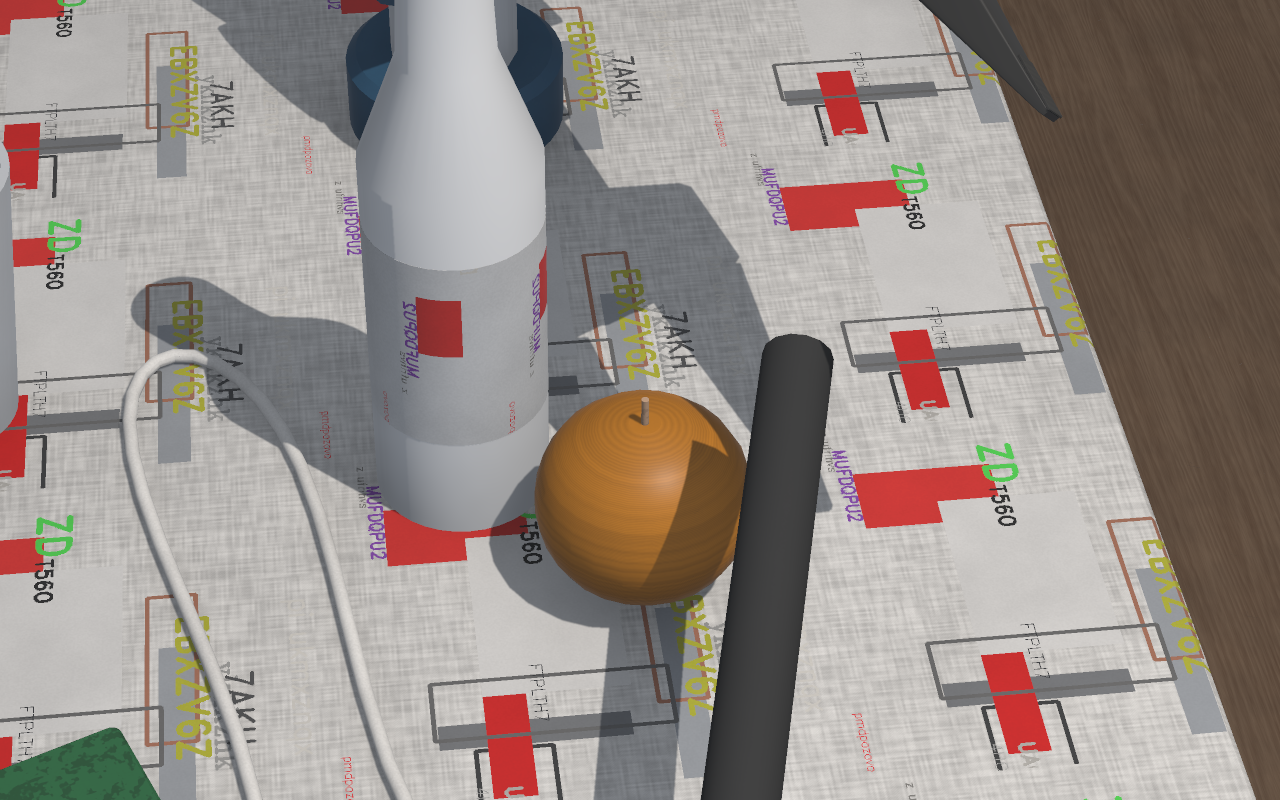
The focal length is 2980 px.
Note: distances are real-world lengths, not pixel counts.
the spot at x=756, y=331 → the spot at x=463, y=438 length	153 mm.
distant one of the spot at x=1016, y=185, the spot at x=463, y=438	The spot at x=1016, y=185.
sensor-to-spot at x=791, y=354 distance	897 mm.
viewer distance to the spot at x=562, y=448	964 mm.
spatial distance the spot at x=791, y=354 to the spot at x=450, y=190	118 mm.
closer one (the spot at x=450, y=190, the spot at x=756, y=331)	The spot at x=450, y=190.
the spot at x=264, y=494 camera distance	1029 mm.
